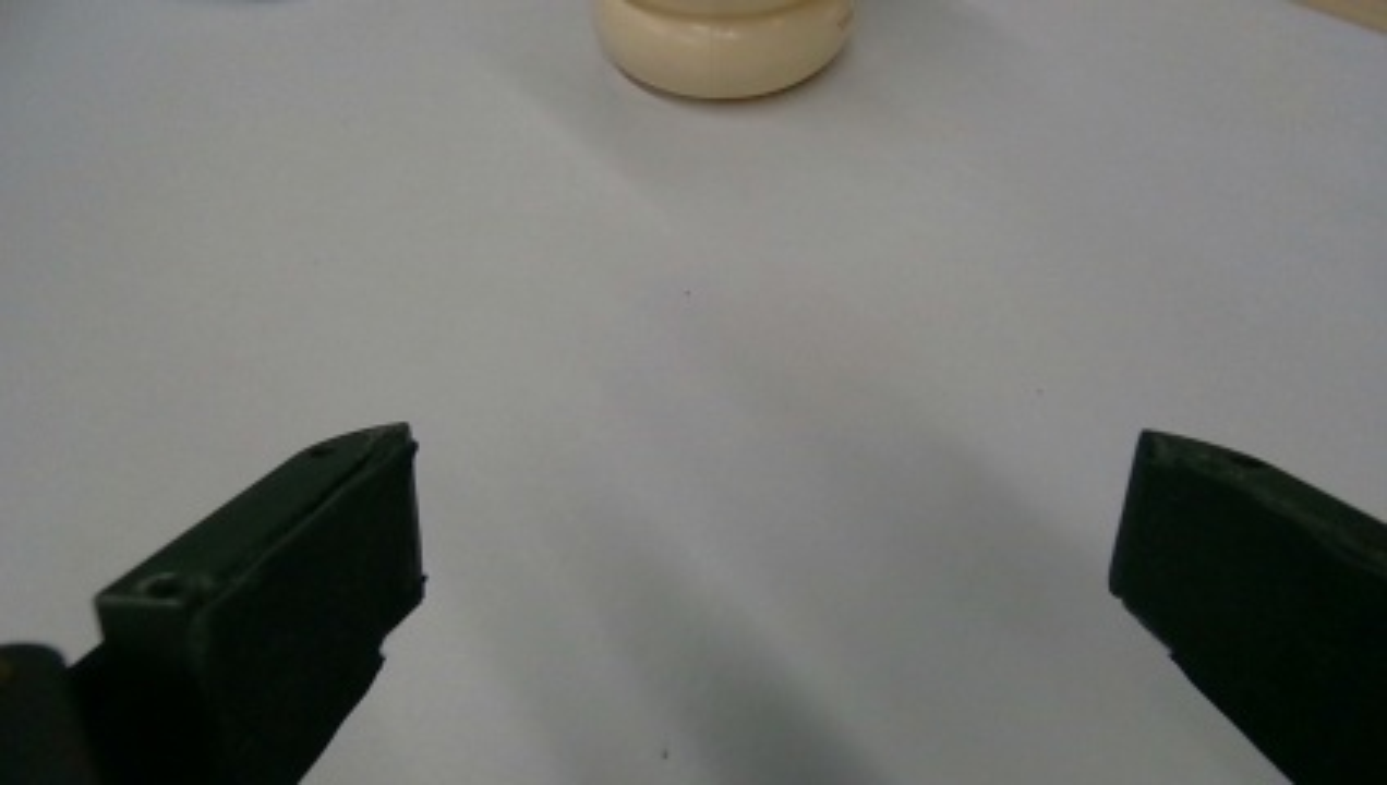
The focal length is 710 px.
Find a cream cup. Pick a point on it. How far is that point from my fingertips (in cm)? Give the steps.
Where the fingertips would meet: pixel (748, 433), depth: about 11.2 cm
Cream cup: pixel (724, 44), depth: about 24.4 cm
Ahead = object depth - fingertip depth = 24.4 - 11.2 = 13.2 cm
Right of the fingertips: about 0.2 cm
Down from the fingertips: about -12.6 cm
Total distance = sqrt(ahead^2 + right^2 + down^2) = sqrt(13.2^2 + 0.2^2 + (-12.6)^2) = 18.2 cm
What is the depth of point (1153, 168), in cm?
24.1
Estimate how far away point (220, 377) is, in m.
0.207
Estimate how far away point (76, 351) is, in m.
0.215
